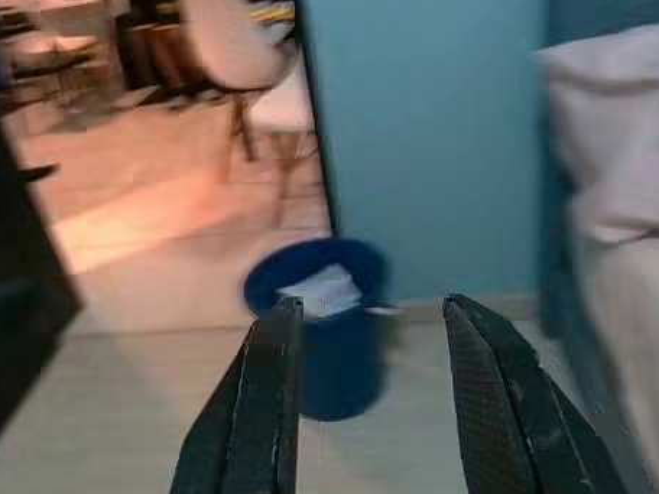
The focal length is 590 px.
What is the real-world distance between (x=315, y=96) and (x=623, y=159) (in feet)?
1.818

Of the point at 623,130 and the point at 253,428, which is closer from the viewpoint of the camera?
the point at 253,428

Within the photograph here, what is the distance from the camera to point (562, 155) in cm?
98.0

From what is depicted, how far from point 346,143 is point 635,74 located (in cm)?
52.1

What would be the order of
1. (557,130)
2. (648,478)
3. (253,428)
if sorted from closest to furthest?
(253,428)
(648,478)
(557,130)

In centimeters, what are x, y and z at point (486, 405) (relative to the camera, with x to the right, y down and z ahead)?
(2.3, 2.3, 8.5)

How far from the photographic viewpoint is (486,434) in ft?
0.276

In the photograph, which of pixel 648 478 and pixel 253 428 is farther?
pixel 648 478

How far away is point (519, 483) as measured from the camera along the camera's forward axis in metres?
0.071

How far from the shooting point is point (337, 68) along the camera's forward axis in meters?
1.090

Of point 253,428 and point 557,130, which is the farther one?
point 557,130

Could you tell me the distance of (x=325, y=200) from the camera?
1.253 metres

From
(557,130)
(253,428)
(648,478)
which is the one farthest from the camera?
(557,130)

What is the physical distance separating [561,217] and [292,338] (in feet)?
3.573

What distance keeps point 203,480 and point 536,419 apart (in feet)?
0.139

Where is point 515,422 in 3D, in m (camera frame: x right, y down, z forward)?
(0.024, 0.023, 0.076)

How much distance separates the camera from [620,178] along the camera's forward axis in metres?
0.841

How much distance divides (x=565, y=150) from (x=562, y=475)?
0.987 m

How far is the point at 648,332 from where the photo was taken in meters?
0.730

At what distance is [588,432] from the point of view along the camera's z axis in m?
0.074

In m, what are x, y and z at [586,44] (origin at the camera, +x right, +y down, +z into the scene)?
(0.397, -0.314, 0.909)

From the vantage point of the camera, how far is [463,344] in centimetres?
9.9
